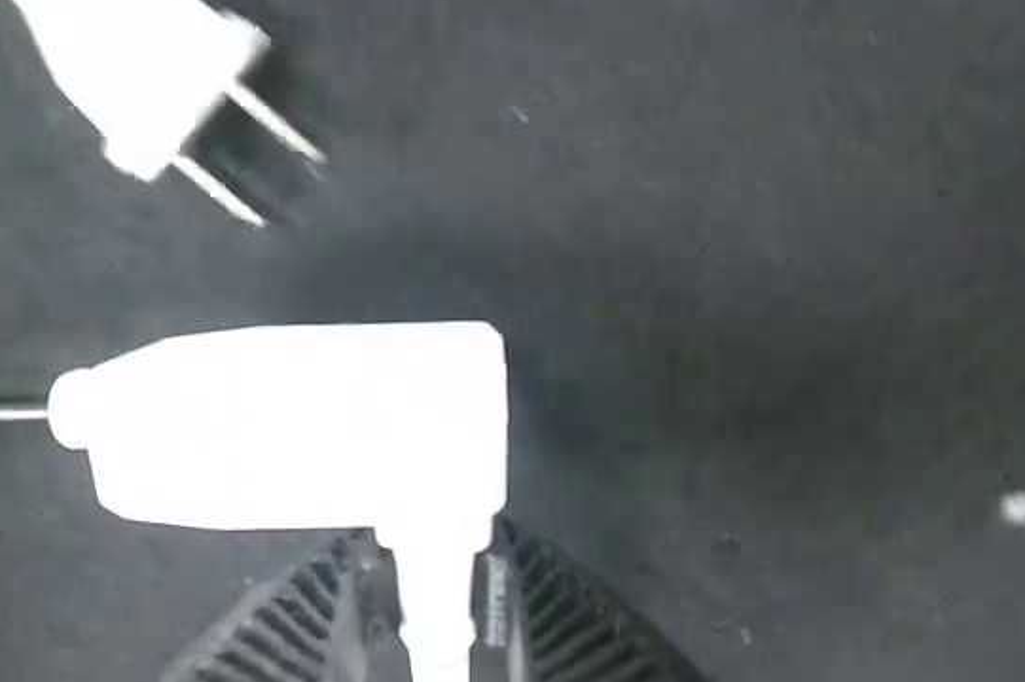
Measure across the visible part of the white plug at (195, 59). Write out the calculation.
Physical size ~ 2.5 cm
Opposite edges: (97, 126), (251, 22)
Apparent size = sqrt((251 - 97)**2 + (126 - 22)**2) = 186 px
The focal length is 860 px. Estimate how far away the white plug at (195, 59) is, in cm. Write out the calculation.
Depth = focal length * physical size / apparent size = 860 * 2.5 / 186 = 11.6 cm
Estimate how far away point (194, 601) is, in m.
0.171
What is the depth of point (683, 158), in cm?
12.0
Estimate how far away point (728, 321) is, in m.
0.132
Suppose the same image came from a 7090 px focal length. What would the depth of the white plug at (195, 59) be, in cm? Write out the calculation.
Depth = focal length * physical size / apparent size = 7090 * 2.5 / 186 = 95.3 cm
